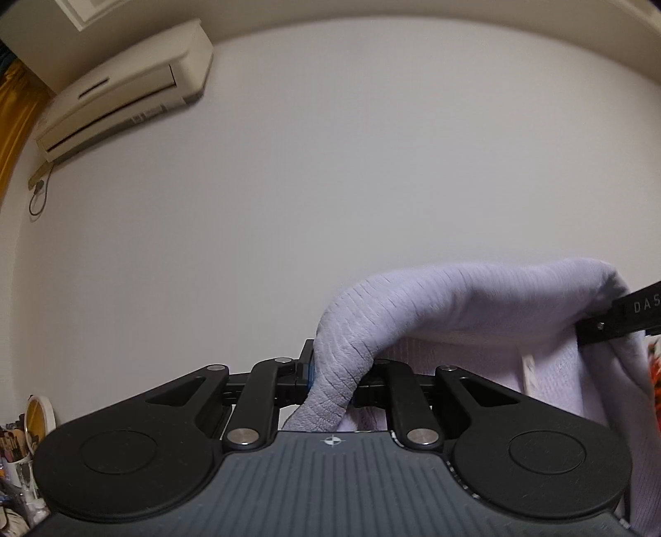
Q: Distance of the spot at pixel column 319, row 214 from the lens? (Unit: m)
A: It's roughly 0.697 m from the lens.
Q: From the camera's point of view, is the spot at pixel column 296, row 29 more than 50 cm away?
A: Yep.
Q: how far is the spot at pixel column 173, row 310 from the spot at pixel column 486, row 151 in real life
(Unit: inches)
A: I'd say 35.4 in.
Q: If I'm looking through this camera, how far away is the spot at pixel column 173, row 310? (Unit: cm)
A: The depth is 67.8 cm.
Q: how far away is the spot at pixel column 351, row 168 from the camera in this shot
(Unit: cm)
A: The camera is 71.7 cm from the spot at pixel column 351, row 168.
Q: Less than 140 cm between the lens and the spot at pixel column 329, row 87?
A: Yep.
